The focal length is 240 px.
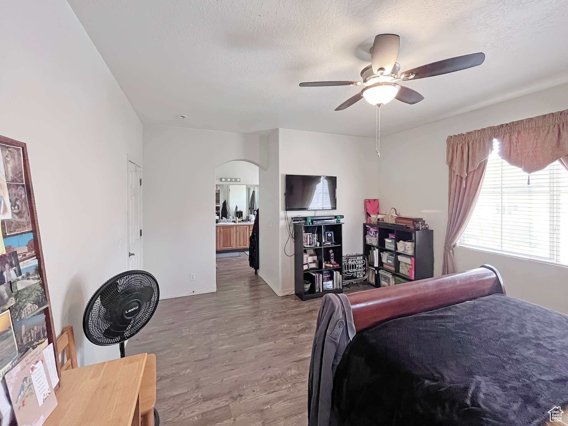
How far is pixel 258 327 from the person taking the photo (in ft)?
9.47

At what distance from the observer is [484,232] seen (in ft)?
9.83

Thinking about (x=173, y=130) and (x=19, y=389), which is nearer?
(x=19, y=389)

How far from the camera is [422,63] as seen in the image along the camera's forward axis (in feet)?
6.50

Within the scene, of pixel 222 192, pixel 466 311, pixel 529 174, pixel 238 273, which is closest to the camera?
pixel 466 311

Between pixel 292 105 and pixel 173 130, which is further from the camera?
pixel 173 130

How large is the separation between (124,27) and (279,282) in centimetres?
343

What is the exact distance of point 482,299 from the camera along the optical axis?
1.86 meters

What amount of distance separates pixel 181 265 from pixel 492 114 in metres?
4.72

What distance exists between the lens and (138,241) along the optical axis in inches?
130

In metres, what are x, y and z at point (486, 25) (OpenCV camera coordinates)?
(1.32, -1.22, 1.54)

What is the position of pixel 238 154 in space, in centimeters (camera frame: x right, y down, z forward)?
(-80, -102, 411)

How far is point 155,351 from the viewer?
7.98 ft

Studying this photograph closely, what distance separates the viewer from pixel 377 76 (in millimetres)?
1619

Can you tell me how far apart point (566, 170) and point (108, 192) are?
421cm

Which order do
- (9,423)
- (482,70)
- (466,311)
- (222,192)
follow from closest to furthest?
(9,423) < (466,311) < (482,70) < (222,192)

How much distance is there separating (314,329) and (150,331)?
1955mm

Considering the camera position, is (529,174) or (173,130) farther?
(173,130)

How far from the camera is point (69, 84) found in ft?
4.29

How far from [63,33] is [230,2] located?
2.99ft

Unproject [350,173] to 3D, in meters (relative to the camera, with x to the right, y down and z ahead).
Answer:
(1.22, -0.73, 4.34)

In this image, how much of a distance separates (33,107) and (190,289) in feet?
11.1

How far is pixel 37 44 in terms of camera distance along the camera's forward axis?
40.3 inches
